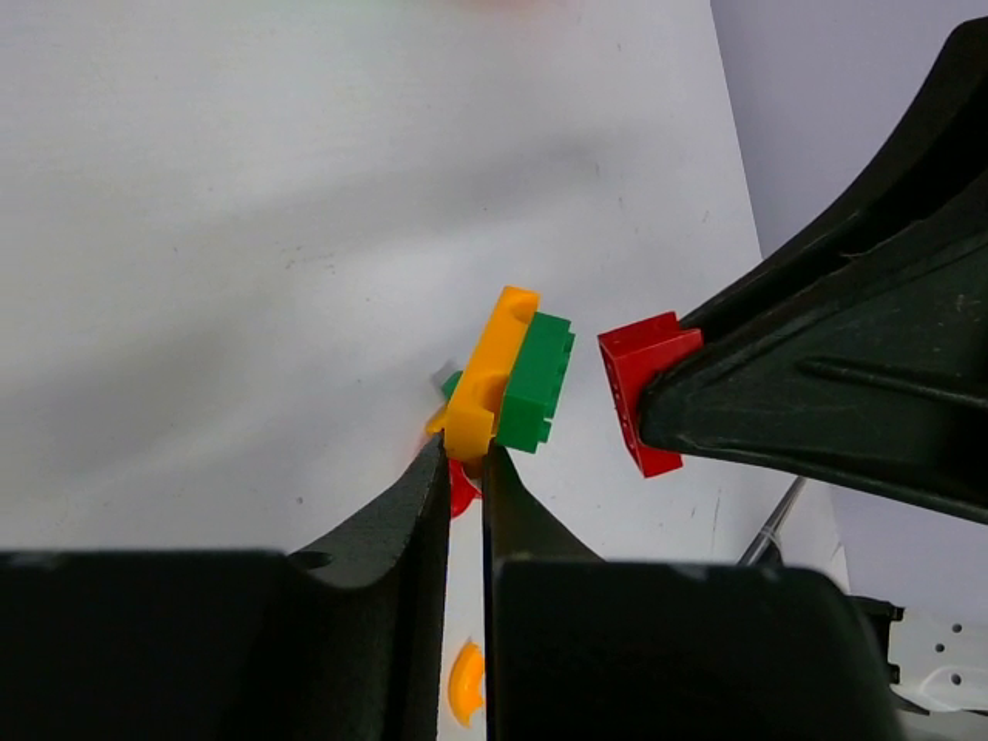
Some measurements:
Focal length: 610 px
**Question:** From the camera's view, which of the two is not the rightmost: the red lego at (642,348) or the orange curved lego at (471,412)?
**Answer:** the orange curved lego

**Question:** Which way would a fan aimed from the orange curved lego at (471,412) at the red lego at (642,348) push the air, right or left as seen by the camera?
**Answer:** right

